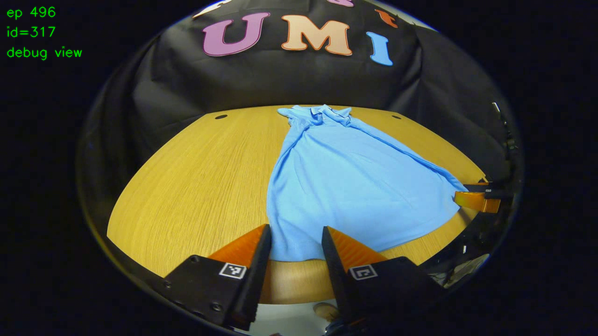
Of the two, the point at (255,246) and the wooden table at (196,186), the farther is the wooden table at (196,186).
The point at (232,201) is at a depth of 0.176 meters.
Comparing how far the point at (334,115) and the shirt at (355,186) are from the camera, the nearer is the shirt at (355,186).
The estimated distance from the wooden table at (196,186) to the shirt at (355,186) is 0.239 meters.
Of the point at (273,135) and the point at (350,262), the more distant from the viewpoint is the point at (273,135).
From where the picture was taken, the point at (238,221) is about 0.152 meters away.
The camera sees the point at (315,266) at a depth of 0.112 meters.
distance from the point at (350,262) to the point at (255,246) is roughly 0.072 meters
